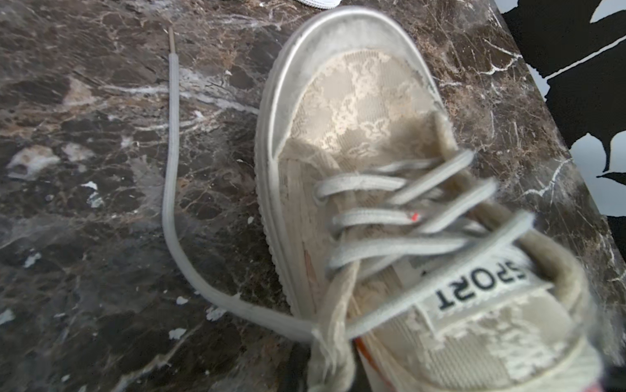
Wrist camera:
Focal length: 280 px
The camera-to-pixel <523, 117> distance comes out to 0.391 meters.
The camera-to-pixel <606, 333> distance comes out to 0.320 meters.
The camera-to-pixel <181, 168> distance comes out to 0.150 meters.
